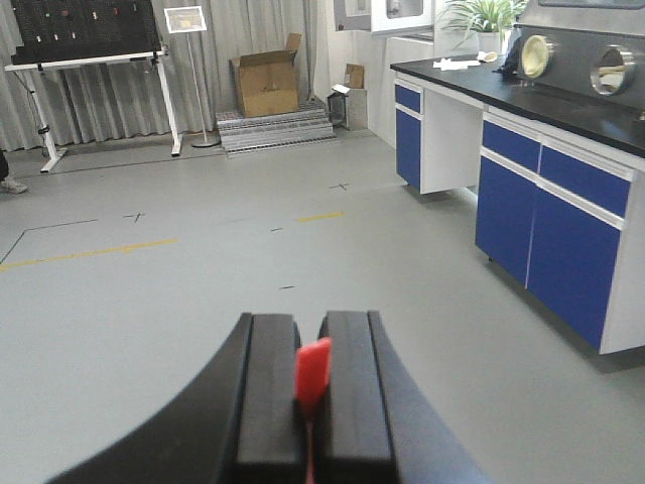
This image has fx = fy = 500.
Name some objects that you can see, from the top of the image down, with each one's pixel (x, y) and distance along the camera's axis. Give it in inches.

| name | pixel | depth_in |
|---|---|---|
| black pegboard | [51, 30] | 143.9 |
| white paper | [444, 65] | 101.3 |
| cardboard box | [354, 74] | 171.2 |
| cardboard box | [266, 83] | 166.2 |
| blue and white cabinet | [438, 128] | 103.2 |
| grey metal platform | [239, 134] | 162.8 |
| blue and white cabinet | [562, 213] | 62.9 |

